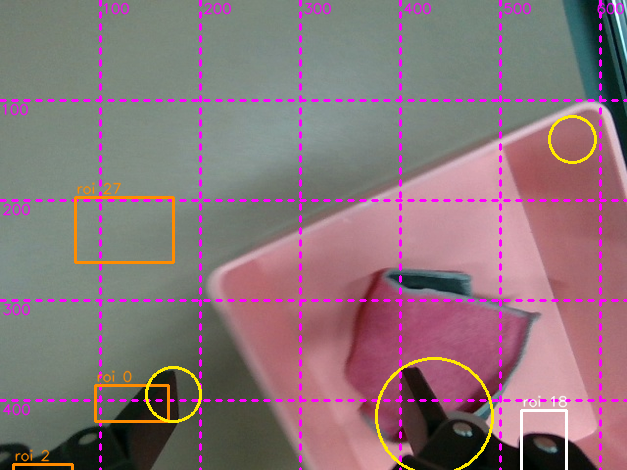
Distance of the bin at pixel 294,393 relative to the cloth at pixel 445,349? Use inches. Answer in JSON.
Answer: {"answer_in": 5.1}
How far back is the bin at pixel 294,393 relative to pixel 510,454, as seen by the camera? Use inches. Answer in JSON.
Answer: {"answer_in": 6.7}
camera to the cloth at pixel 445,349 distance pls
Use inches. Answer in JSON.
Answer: {"answer_in": 12.2}
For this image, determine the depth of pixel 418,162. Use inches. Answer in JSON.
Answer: {"answer_in": 12.2}
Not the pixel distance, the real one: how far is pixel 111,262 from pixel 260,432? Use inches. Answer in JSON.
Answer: {"answer_in": 7.9}
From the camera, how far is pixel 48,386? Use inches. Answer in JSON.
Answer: {"answer_in": 13.0}
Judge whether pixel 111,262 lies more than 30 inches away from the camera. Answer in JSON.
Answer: {"answer": false}
